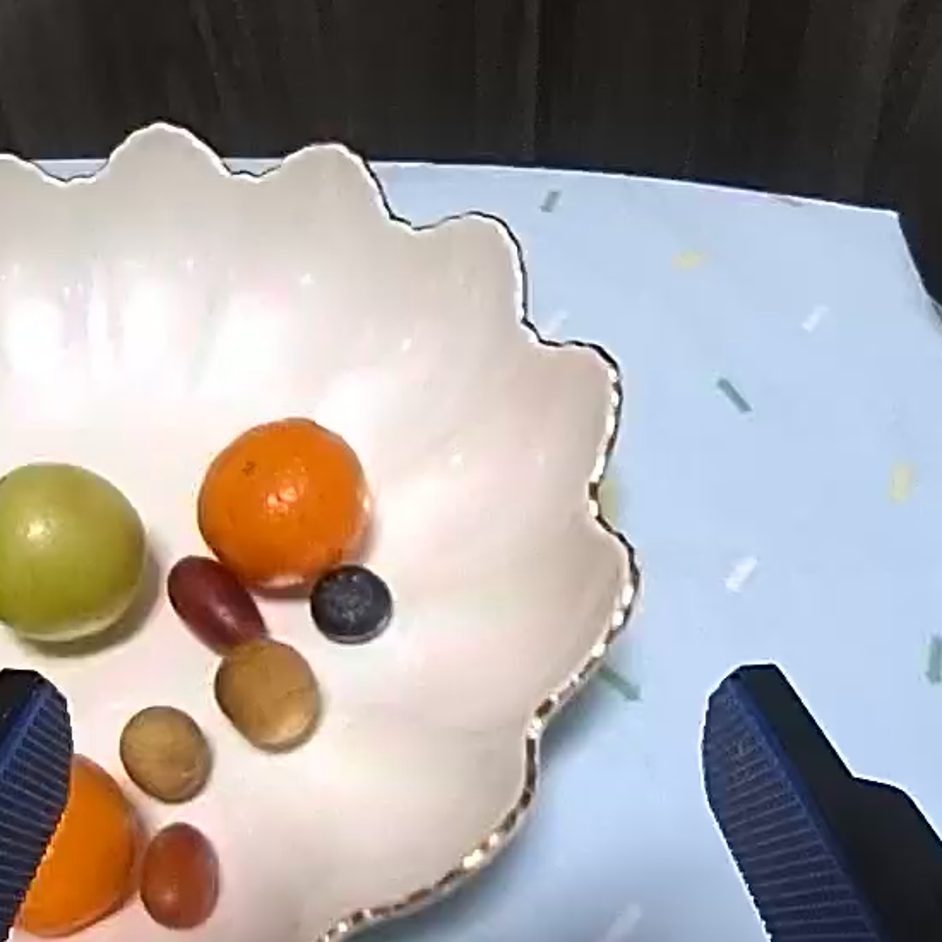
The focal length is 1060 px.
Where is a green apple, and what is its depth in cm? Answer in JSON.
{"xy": [60, 536], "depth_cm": 25.8}
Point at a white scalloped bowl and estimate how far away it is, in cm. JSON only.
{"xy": [117, 321], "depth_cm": 34.6}
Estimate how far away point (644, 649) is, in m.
0.279
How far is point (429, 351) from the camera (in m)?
0.311
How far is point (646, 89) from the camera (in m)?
0.570
